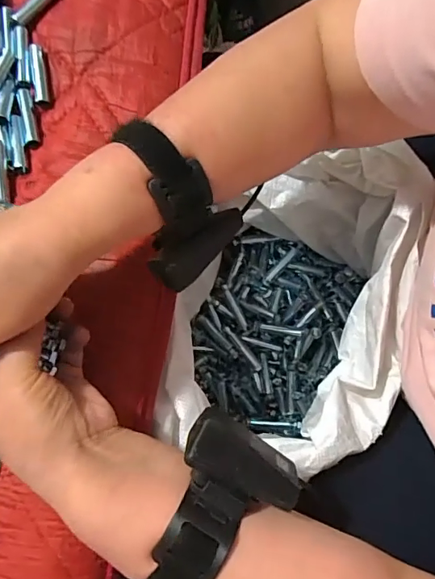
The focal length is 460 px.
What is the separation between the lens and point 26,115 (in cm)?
37.9

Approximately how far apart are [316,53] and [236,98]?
0.055 metres

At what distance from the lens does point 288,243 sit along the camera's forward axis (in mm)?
553

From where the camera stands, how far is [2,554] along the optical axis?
1.002 ft

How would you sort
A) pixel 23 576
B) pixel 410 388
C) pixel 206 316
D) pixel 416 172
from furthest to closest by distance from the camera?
pixel 206 316 > pixel 416 172 > pixel 410 388 > pixel 23 576

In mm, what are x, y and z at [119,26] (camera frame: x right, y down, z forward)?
(-83, -222, 393)

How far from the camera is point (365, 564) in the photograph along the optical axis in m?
0.269

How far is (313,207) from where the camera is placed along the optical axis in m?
0.466

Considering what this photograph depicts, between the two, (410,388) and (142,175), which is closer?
(142,175)

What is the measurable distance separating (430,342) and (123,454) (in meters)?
0.196

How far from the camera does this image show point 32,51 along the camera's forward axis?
38.4cm

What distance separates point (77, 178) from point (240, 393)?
352 millimetres

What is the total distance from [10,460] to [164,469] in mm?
87

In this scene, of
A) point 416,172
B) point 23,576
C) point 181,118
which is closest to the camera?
point 181,118

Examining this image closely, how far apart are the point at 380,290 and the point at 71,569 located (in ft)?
1.003

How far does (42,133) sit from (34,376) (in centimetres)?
22.0

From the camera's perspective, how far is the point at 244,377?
21.20 inches

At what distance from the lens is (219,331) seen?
1.756ft

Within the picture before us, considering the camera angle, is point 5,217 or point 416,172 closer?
point 5,217

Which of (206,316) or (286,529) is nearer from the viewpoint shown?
(286,529)

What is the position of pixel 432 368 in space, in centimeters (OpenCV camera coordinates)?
(13.1, 4.8, 28.0)

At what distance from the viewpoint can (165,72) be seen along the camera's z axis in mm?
391

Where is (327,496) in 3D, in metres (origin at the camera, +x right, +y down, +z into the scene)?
(0.084, 0.159, 0.353)
